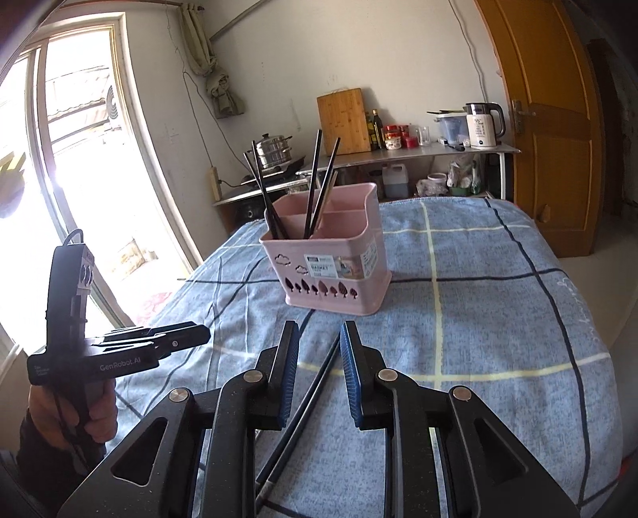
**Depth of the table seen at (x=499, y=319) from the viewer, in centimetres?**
21.7 cm

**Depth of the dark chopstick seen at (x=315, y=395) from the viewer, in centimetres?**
22.2 cm

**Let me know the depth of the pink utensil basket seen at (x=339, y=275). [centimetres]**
28.6 cm

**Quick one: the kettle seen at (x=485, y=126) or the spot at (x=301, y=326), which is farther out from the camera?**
The kettle seen at (x=485, y=126)

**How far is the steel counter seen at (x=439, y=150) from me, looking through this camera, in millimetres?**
1013 mm

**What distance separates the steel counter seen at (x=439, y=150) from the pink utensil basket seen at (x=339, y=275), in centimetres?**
110.2 cm

